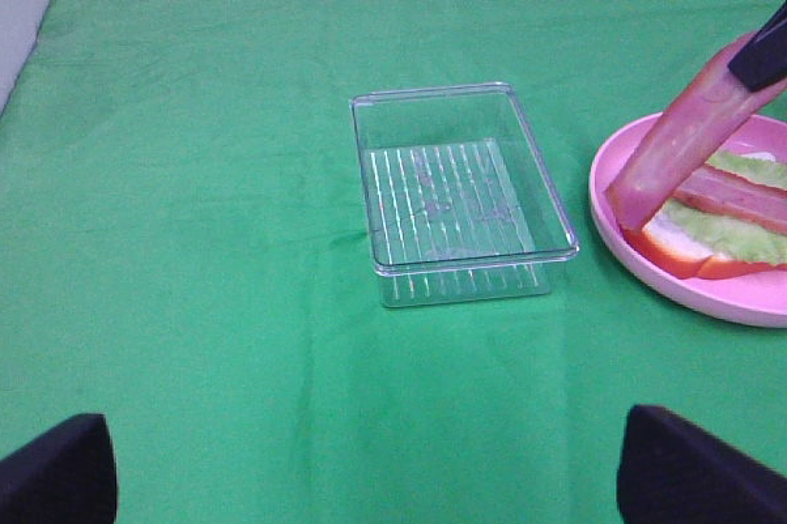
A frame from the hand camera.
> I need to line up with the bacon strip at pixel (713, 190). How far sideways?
25 cm right
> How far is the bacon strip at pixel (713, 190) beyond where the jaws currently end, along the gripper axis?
36 cm
